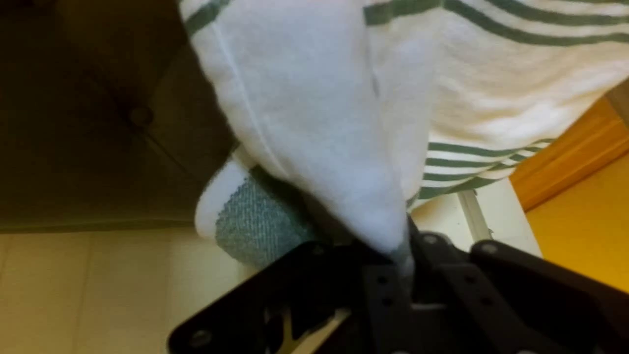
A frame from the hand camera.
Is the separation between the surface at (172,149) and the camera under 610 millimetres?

Yes.

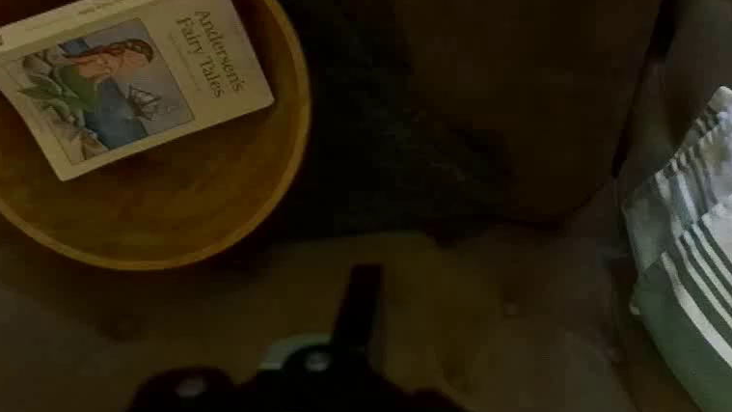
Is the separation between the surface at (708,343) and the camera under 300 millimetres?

No.

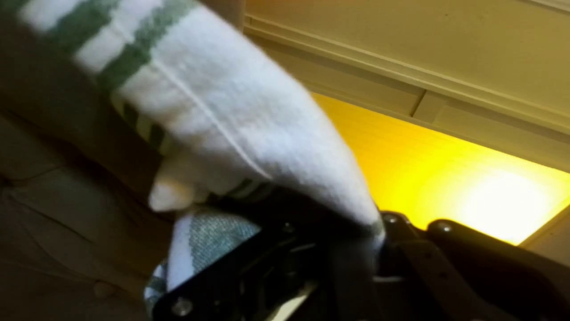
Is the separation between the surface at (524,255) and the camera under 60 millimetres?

No.

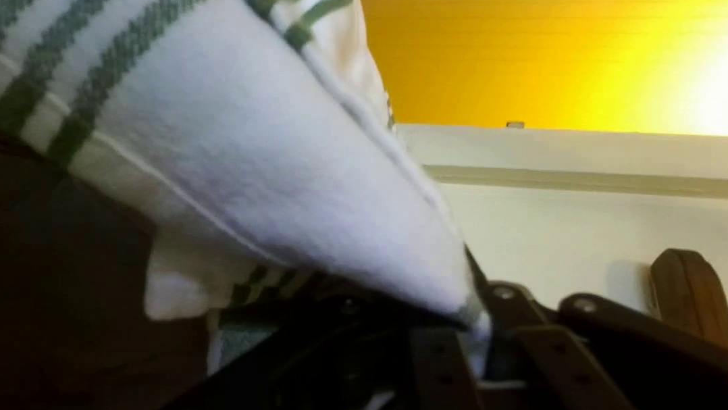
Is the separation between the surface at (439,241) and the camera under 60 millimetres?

No.

